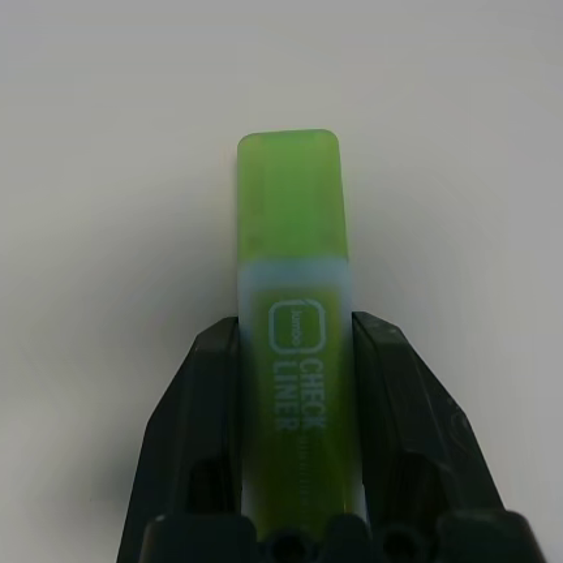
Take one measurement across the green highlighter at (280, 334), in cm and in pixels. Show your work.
Actual span ≈ 2.3 cm
Opposite edges: (242, 336), (351, 332)
Span in pixels = √((351 − 242)² + (336 − 332)²) = 109 px
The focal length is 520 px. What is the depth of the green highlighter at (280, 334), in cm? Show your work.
Distance from the camera = focal length × actual span ÷ span in pixels = 520 × 2.3 ÷ 109 = 11.0 cm
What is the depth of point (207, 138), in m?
0.136
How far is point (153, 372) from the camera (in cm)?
12.0
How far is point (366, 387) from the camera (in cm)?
9.9
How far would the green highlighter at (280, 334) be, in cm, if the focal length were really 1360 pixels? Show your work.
Distance from the camera = focal length × actual span ÷ span in pixels = 1360 × 2.3 ÷ 109 = 28.7 cm
